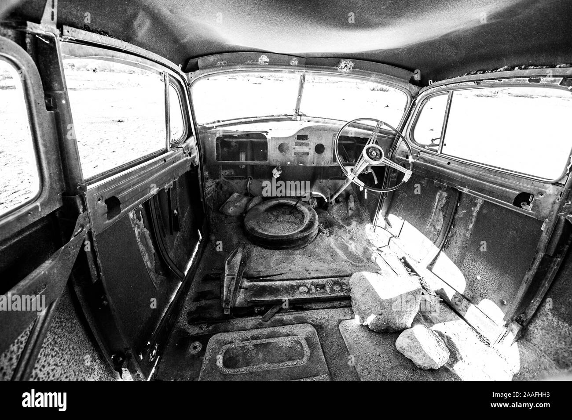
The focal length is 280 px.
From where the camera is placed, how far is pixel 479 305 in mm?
2232

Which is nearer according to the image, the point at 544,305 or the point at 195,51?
the point at 544,305

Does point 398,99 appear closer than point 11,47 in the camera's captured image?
No

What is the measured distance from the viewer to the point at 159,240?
7.42 ft

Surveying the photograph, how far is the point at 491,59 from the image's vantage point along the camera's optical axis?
216 centimetres

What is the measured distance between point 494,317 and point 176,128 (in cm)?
353

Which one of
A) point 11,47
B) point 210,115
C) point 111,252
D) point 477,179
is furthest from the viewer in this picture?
point 210,115

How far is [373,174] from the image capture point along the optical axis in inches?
138

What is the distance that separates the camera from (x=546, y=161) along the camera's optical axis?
321 inches

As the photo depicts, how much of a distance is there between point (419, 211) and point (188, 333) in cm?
255

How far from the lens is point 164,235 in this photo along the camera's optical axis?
2.38 metres

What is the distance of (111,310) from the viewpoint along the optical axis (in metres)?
1.39

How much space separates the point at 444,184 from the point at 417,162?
50 centimetres

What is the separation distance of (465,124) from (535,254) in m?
11.7

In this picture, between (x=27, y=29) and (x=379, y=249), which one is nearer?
(x=27, y=29)

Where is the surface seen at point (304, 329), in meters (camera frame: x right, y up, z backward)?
(0.14, -0.93, -2.17)

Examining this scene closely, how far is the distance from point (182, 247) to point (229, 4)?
204 cm

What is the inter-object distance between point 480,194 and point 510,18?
1.19 metres

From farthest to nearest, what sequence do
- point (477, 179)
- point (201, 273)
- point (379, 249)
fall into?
point (379, 249) > point (201, 273) > point (477, 179)

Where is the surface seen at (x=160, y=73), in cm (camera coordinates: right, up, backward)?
(-101, 110, -226)

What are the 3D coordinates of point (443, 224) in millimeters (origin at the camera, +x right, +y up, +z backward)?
(1525, -139, -2719)

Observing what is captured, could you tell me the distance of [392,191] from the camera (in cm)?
354

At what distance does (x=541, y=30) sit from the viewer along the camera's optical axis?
1.67 m
